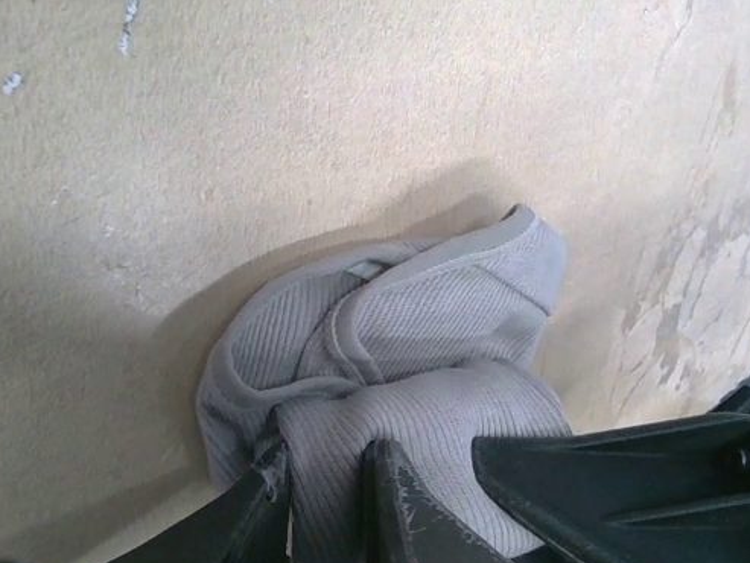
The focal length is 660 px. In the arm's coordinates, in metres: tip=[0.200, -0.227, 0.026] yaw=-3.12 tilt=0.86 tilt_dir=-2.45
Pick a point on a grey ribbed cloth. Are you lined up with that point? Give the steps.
Grey ribbed cloth: pixel (376, 347)
Going straight down, the gripper lands at: (340, 456)
Offset right in the picture ≈ 0.020 m
Offset up in the picture ≈ 0.019 m
Picture right, in the arm's axes = (cos(yaw), sin(yaw)) = (cos(-3.12), sin(-3.12)) = (-1.000, -0.022)
Picture up, in the arm's axes = (-sin(yaw), cos(yaw)) = (0.022, -1.000)
Move = offset right × picture right + offset up × picture up = 0.020 × (-1.000, -0.022) + 0.019 × (0.022, -1.000) = (-0.020, -0.019) m
Goal = tip + move = (0.200, -0.227) + (-0.020, -0.019) = (0.180, -0.246) m
Distance to move = √((-0.020)² + (-0.019)²) = 0.028 m
Lined up (within 0.02 m)? 0.028 ≥ 0.02, so no
